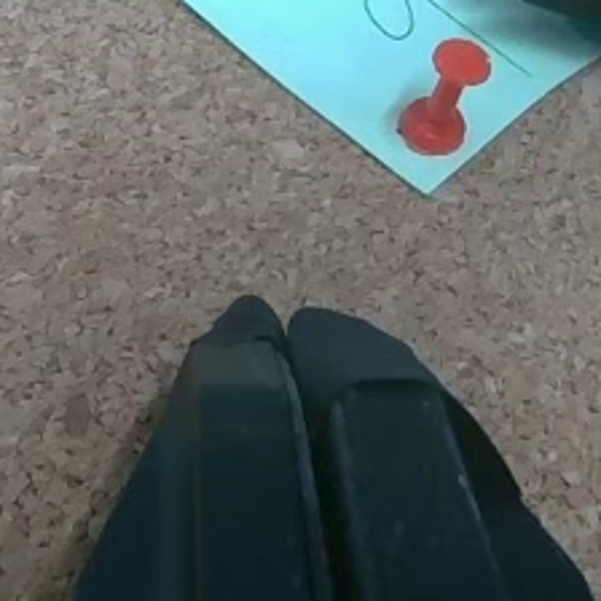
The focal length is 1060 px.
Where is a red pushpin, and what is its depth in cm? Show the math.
Pixel: (430, 122)
Edges: (419, 152), (473, 44)
Apparent size = √((473 − 419)² + (152 − 44)²) = 121 px
True size ≈ 1.4 cm
Depth = focal length × true size ÷ apparent size = 1060 × 1.4 ÷ 121 = 12.3 cm
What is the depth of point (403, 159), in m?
0.127
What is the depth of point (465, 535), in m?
0.066
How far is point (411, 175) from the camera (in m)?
0.125
